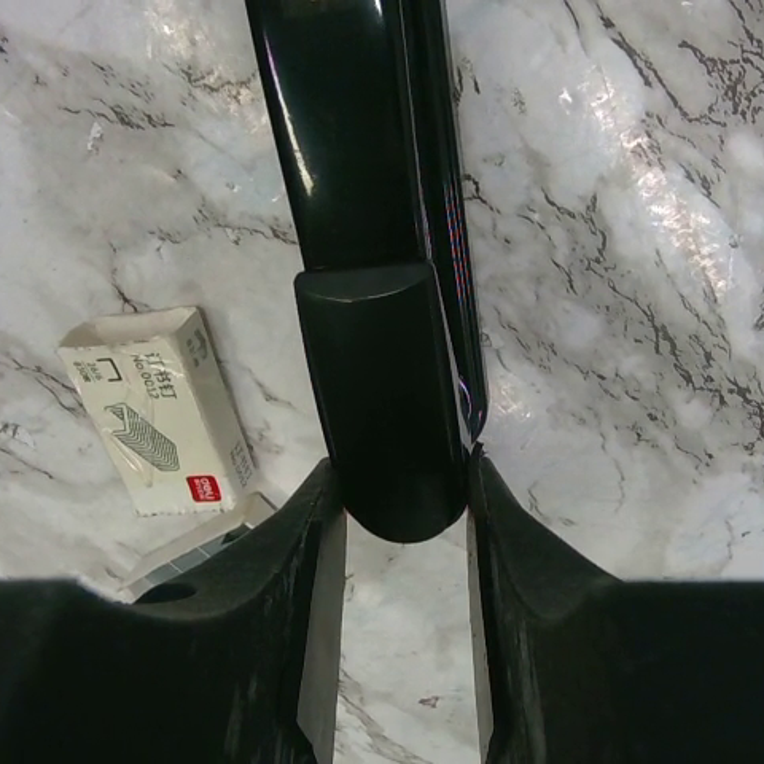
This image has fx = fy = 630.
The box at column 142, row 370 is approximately 1.4 in in width.
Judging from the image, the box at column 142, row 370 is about 2.2 in long.
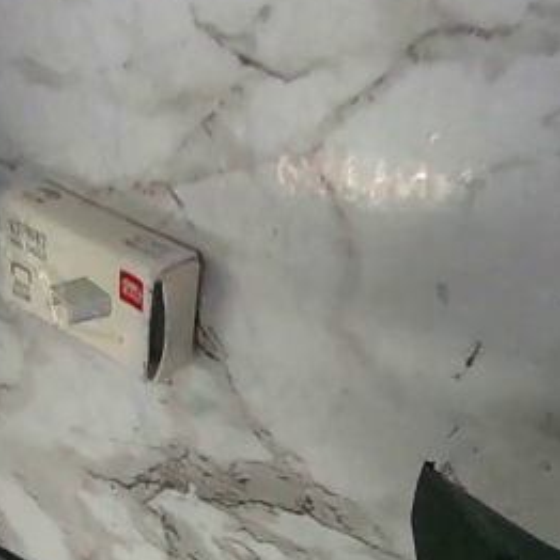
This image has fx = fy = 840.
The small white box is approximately 1.3 in in width.
